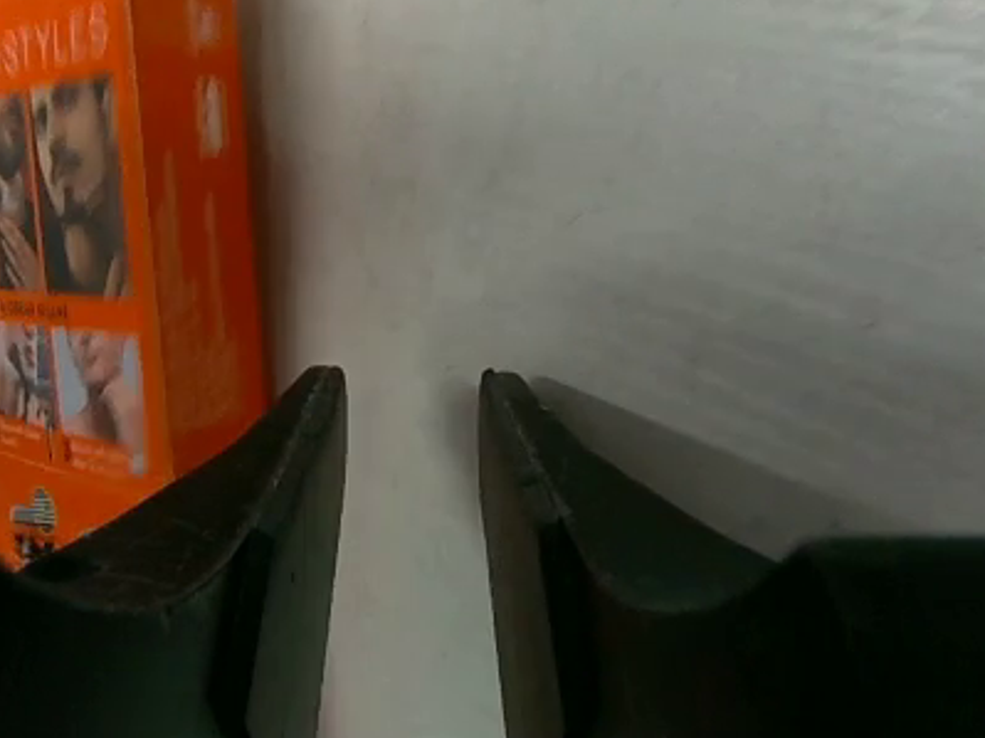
> How far to the side of the end effector does the orange box at (77, 102) lie in inches?
2.2 inches left
> How far does the TCP still need to travel forward to reach the level of the orange box at (77, 102) in inches?
1.9 inches
